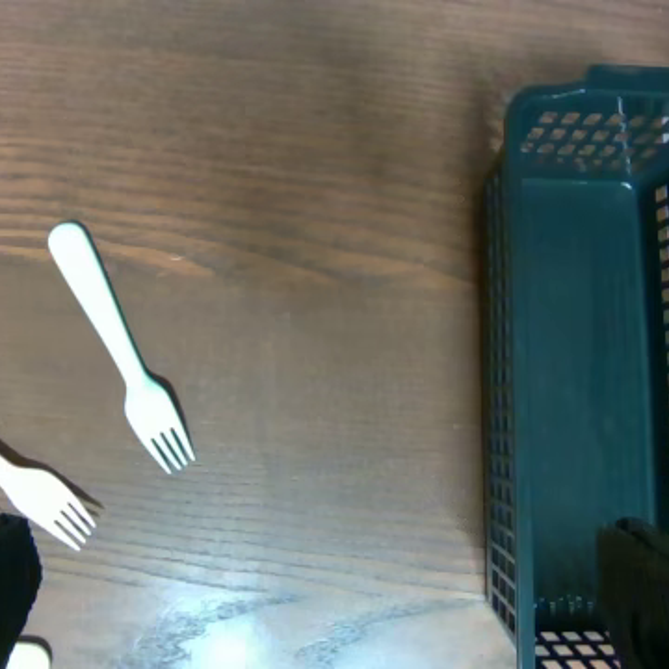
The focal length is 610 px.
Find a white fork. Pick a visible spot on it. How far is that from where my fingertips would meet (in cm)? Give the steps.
Where the fingertips would meet: at (303, 549), depth ≈ 9.5 cm
White fork: at (149, 407), depth ≈ 34.5 cm
Forward = object depth - fingertip depth = 34.5 - 9.5 = 25.0 cm
Right of the fingertips ≈ -9.0 cm
Down from the fingertips ≈ 0.8 cm
Total distance = √(forward² + right² + down²) = √(25.0² + (-9.0)² + 0.8²) = 26.6 cm
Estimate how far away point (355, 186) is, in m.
0.374
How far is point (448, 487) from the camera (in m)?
0.355
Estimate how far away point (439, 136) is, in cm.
38.0
